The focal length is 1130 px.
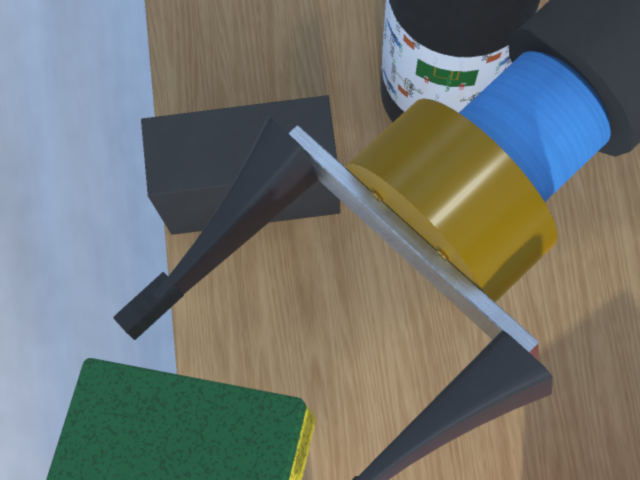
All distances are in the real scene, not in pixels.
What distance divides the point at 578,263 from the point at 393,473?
0.405 m

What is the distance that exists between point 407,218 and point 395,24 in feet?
0.884

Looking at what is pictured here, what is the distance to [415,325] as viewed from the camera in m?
0.757

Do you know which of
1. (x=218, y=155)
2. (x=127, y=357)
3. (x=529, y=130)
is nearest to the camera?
(x=529, y=130)

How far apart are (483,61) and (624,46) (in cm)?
24.2

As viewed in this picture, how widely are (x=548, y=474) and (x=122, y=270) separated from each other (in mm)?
504

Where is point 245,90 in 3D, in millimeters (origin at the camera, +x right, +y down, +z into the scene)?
(-53, -106, 802)

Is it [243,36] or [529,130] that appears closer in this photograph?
[529,130]

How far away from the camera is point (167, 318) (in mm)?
1355

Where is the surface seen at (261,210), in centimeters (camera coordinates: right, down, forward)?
(-2.3, -1.1, 43.7)

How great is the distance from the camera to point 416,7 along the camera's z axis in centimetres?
60.3

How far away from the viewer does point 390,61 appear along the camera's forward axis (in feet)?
2.321

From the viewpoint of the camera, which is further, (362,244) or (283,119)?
(362,244)

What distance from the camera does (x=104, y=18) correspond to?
1157 millimetres

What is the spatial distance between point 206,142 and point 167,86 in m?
0.129

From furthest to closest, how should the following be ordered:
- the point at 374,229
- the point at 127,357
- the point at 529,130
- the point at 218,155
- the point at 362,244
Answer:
1. the point at 127,357
2. the point at 362,244
3. the point at 218,155
4. the point at 374,229
5. the point at 529,130

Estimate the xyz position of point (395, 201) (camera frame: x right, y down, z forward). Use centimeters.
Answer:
(2.7, -1.4, 40.4)

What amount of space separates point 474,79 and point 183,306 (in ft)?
0.820

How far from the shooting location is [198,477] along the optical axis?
15.34 inches

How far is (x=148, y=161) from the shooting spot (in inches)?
27.13

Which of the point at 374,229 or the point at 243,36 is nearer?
the point at 374,229

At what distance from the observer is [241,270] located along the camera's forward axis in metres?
0.769

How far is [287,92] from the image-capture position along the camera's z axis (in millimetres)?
800
